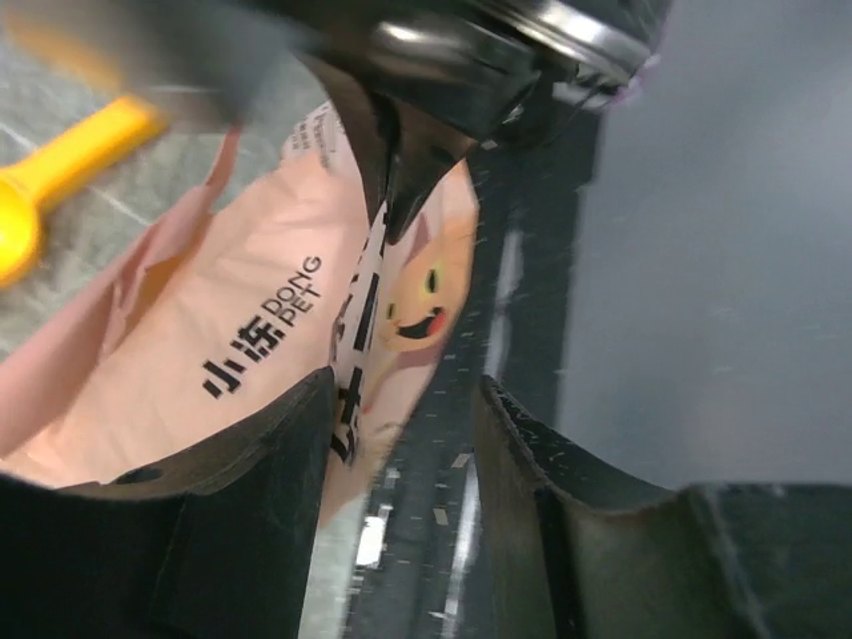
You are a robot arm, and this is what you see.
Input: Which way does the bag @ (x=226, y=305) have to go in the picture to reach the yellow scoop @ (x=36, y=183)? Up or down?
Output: up
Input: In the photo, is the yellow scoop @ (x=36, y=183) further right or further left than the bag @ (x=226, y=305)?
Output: left
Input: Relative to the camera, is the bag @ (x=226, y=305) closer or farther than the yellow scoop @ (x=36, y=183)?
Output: closer
